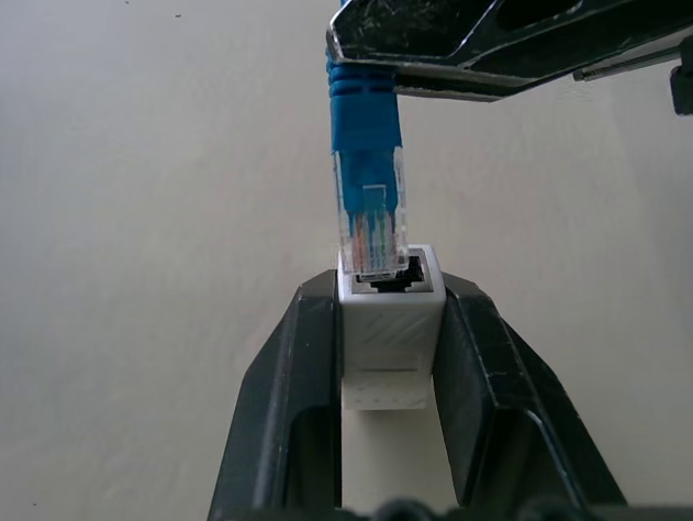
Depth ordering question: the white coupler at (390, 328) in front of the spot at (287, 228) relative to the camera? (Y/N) Y
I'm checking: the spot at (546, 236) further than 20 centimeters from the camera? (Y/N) N
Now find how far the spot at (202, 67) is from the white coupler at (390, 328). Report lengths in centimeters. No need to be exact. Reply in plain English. A string stretched from the white coupler at (390, 328) to the spot at (202, 67) would measure 13 centimeters.
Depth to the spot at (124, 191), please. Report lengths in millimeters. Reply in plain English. The depth of the spot at (124, 191) is 127 millimeters.
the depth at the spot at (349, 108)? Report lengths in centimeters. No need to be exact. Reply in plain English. Relative to the camera, the spot at (349, 108) sits at a depth of 7 centimeters.
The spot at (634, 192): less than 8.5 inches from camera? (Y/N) Y
